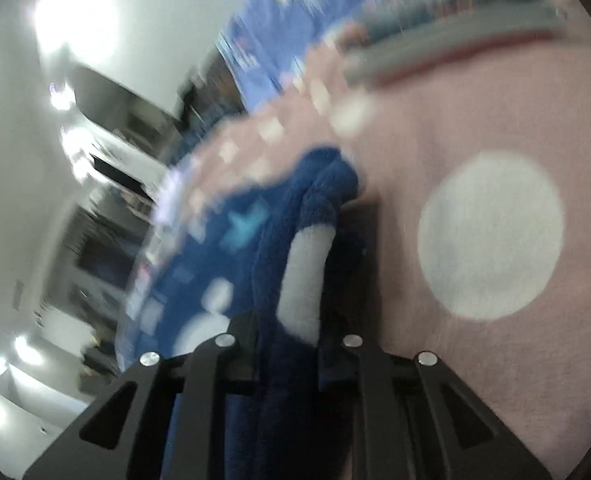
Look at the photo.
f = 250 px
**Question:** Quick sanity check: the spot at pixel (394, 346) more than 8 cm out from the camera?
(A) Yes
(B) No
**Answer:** A

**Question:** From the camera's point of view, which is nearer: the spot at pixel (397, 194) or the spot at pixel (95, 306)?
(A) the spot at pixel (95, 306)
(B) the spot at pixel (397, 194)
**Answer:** B

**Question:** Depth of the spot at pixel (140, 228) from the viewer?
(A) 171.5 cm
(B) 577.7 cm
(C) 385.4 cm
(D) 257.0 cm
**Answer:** C

